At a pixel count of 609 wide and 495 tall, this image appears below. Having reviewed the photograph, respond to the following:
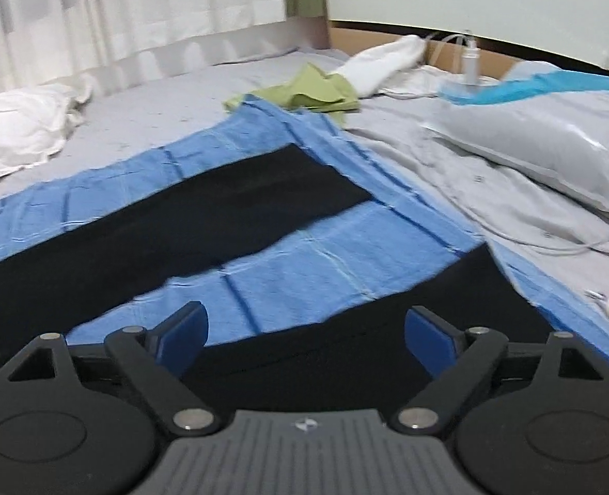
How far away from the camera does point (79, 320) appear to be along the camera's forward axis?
0.354 meters

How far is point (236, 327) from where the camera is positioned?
1.094ft

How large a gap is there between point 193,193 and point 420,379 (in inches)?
15.34

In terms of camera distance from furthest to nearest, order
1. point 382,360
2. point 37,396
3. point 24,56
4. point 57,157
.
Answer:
1. point 24,56
2. point 57,157
3. point 382,360
4. point 37,396

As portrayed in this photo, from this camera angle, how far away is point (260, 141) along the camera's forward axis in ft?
1.996

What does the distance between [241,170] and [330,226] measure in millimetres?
183

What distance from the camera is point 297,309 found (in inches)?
13.42

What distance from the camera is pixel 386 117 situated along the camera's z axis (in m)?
0.683

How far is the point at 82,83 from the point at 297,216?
4.417ft

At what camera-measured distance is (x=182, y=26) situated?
130.5 cm

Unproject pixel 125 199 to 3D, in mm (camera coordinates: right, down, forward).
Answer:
(-278, -71, 552)

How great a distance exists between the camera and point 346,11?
1179 mm

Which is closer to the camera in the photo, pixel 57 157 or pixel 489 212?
pixel 489 212

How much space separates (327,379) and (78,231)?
0.405m

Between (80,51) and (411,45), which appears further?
(80,51)

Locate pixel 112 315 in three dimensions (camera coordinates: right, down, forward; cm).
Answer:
(-19.7, 7.4, 36.1)

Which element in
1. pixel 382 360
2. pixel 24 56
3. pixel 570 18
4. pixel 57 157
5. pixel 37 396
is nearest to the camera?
pixel 37 396

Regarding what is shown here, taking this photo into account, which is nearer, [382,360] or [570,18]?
[382,360]

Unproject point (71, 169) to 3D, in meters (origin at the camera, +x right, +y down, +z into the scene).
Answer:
(-0.525, -0.164, 0.744)

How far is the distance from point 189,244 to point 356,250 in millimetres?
188

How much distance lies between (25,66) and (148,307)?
4.712 ft

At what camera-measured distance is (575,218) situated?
0.354m

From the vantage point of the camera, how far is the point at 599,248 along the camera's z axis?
324mm
